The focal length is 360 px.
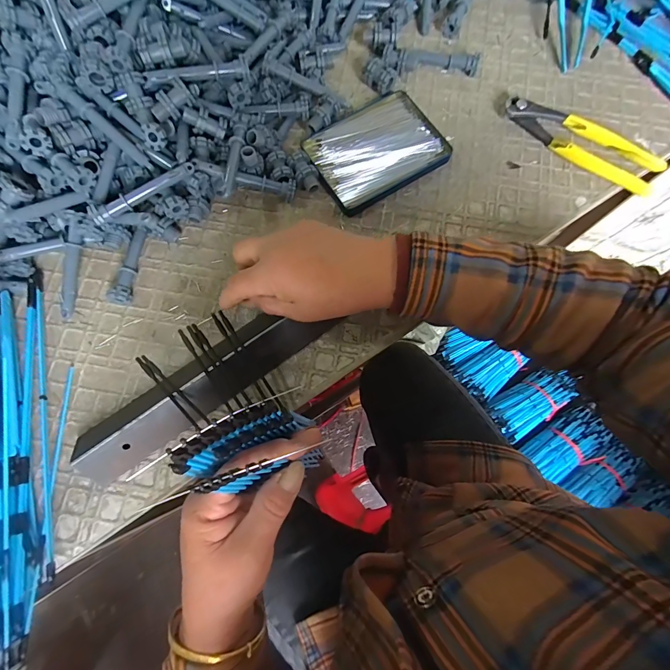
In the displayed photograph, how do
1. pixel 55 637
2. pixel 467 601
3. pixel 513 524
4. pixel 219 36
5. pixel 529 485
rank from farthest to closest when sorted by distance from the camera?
pixel 55 637, pixel 529 485, pixel 219 36, pixel 513 524, pixel 467 601

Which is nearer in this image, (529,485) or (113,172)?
(113,172)

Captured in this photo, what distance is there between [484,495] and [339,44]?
1.768 feet

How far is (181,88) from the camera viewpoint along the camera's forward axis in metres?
0.322

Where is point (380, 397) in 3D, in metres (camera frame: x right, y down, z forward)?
(0.076, 0.106, 0.595)

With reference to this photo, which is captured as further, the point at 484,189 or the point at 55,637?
the point at 55,637

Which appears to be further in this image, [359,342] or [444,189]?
[444,189]

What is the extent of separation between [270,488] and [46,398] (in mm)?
227

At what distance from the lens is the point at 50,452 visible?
0.295 metres

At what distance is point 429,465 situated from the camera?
1.539 feet

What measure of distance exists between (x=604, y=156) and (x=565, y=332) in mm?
257

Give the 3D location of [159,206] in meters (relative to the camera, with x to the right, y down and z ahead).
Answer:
(-0.165, -0.120, 0.337)

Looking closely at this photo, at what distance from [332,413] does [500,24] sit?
908 millimetres

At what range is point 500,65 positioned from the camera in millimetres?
407

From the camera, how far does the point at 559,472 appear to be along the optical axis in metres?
0.932

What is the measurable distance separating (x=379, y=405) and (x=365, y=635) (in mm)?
369

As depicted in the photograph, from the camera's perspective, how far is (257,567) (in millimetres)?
205

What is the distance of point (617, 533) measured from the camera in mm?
193

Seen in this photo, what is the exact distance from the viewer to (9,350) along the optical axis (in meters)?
0.304

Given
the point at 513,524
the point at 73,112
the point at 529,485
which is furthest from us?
the point at 529,485

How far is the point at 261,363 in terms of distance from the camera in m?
0.306

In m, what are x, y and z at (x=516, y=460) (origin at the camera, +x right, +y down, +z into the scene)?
(0.241, 0.167, 0.470)

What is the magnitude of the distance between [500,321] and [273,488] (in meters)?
0.190
